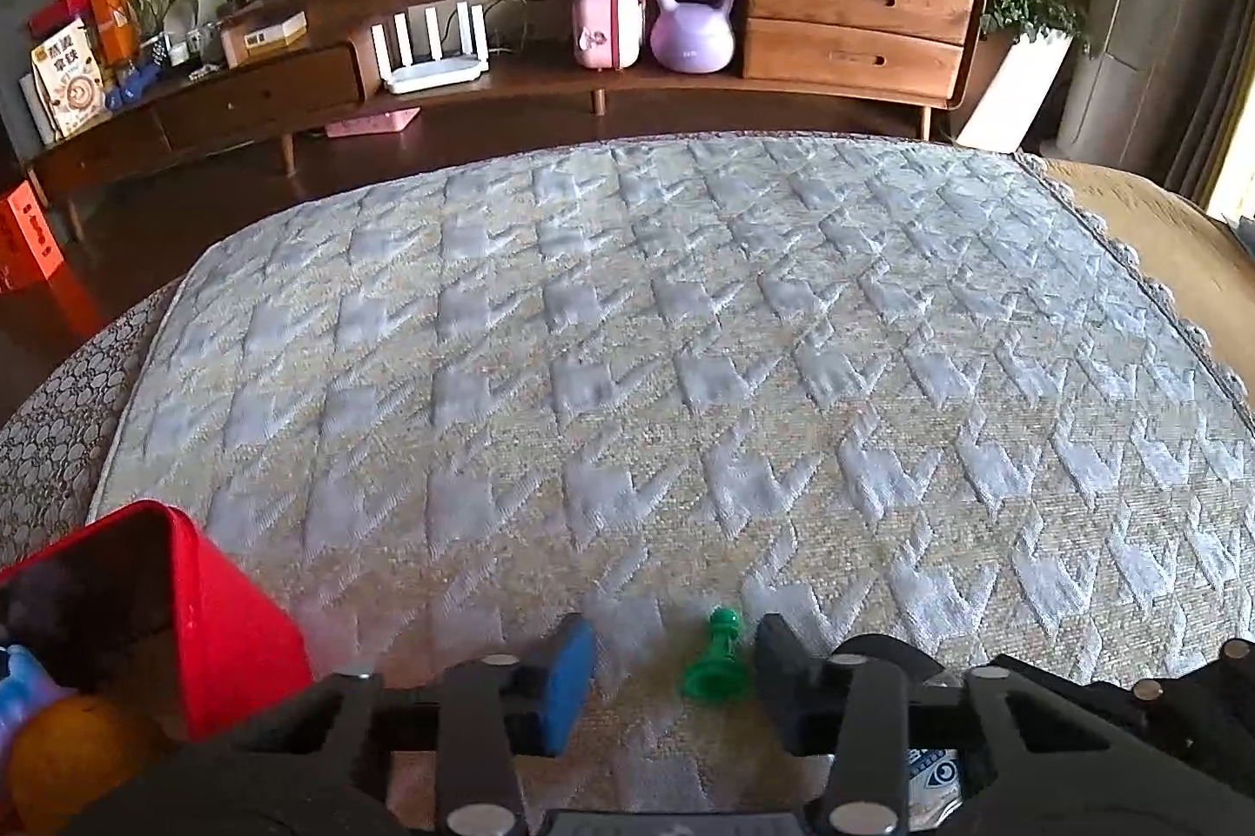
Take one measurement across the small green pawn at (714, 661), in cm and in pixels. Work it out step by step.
Actual size ~ 2.5 cm
Opposite edges: (714, 609), (714, 704)
Size in the image = 704 - 609 = 95 px
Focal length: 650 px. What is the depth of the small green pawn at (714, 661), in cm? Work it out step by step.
Depth = focal length * actual size / size in the image = 650 * 2.5 / 95 = 17.1 cm
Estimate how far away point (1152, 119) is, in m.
1.109
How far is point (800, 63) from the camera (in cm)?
118.4
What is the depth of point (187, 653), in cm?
9.6
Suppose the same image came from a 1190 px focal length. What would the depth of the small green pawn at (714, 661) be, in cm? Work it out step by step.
Depth = focal length * actual size / size in the image = 1190 * 2.5 / 95 = 31.3 cm
